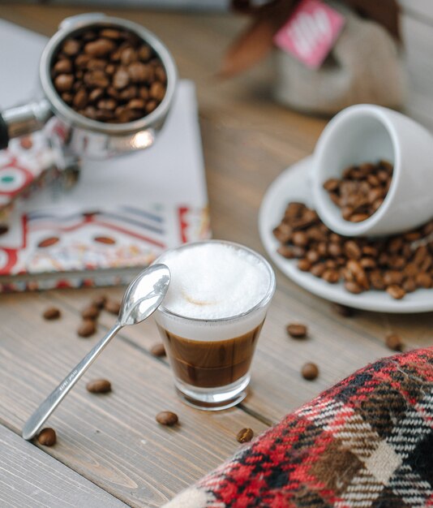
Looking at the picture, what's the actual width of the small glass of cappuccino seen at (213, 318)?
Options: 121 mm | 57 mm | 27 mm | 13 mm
57 mm
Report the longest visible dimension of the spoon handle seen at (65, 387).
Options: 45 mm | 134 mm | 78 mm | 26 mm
78 mm
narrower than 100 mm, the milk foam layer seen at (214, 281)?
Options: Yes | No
Yes
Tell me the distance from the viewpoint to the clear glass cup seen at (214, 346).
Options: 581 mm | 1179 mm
581 mm
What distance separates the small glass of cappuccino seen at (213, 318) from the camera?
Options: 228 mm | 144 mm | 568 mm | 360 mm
568 mm
